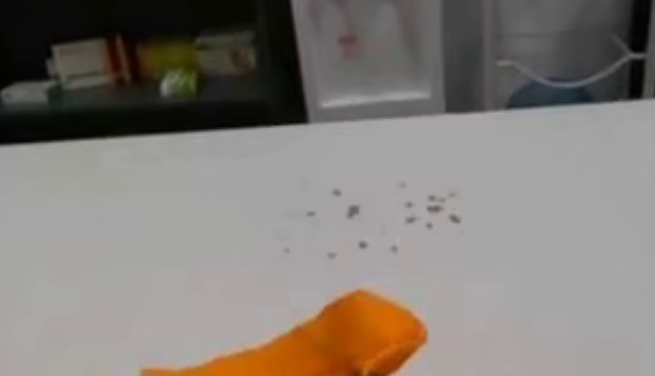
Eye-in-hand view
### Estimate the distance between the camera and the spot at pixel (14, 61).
195.4 centimeters

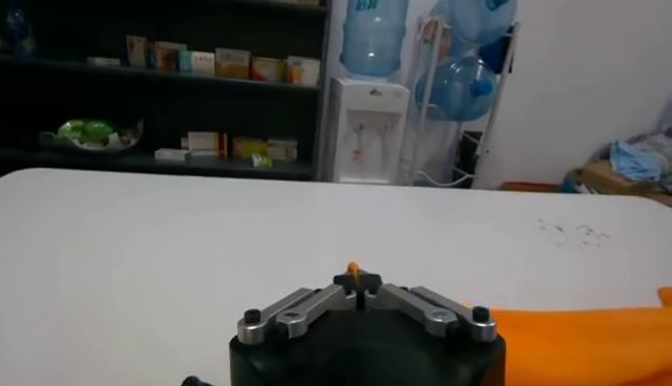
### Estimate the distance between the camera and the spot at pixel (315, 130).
172.1 centimeters

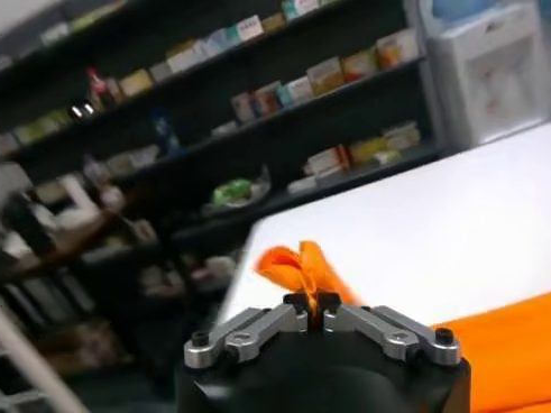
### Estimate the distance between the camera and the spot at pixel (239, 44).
154.4 centimeters

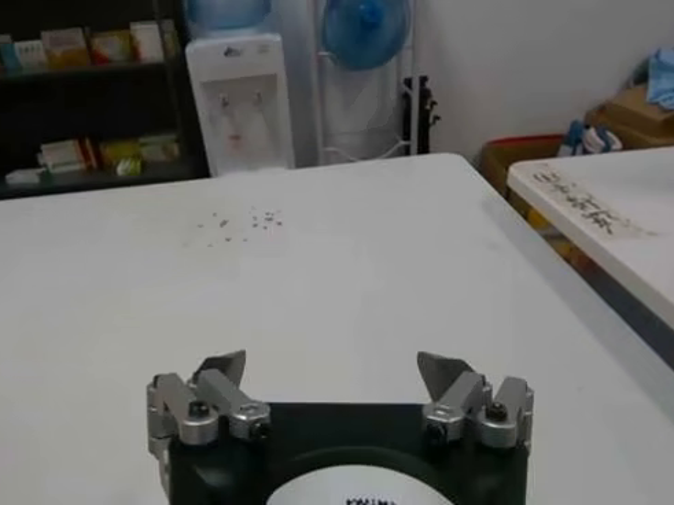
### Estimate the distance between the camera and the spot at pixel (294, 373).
33.6 centimeters

